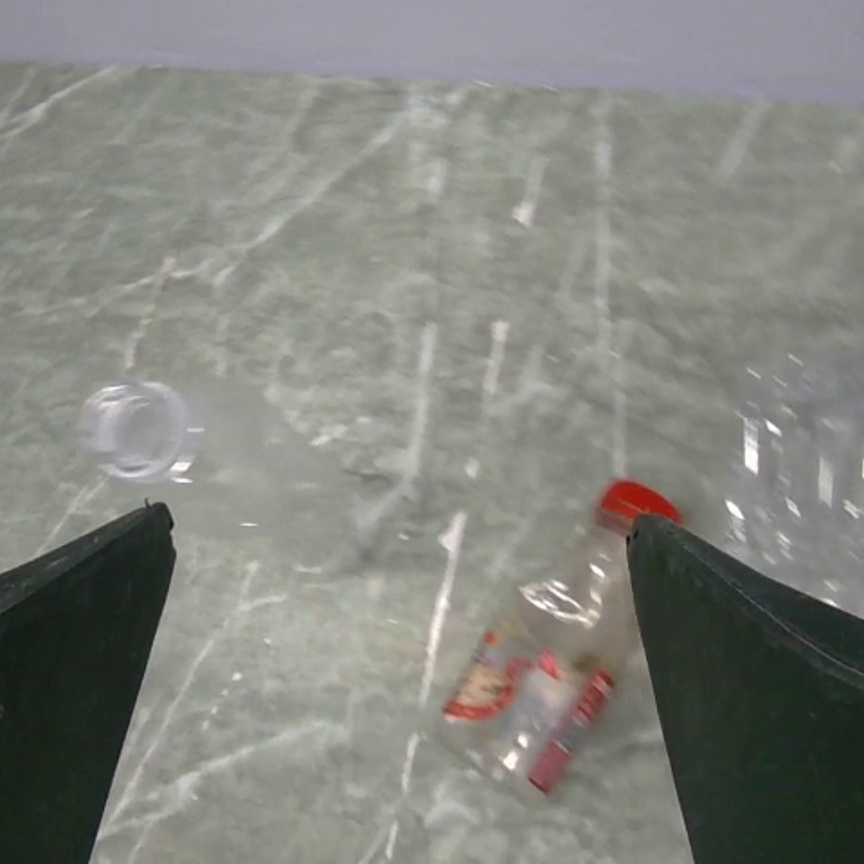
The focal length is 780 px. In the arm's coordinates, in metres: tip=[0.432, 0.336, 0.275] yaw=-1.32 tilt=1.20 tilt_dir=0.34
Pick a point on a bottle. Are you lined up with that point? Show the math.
Bottle: at (557, 647)
Going straight down, the gripper lands at: (530, 619)
Offset right in the picture ≈ 0.011 m
Offset up in the picture ≈ -0.013 m
Picture right, in the arm's axes = (cos(yaw), sin(yaw)) = (cos(-1.32), sin(-1.32)) = (0.248, -0.969)
Picture up, in the arm's axes = (-sin(yaw), cos(yaw)) = (0.969, 0.248)
Move = offset right · picture right + offset up · picture up = 0.011 · (0.248, -0.969) + (-0.013) · (0.969, 0.248) = (-0.010, -0.014) m
Goal = tip + move = (0.432, 0.336) + (-0.010, -0.014) = (0.422, 0.322) m
Distance to move = √((-0.010)² + (-0.014)²) = 0.017 m
Lined up (within 0.02 m)? 0.017 < 0.02, so yes
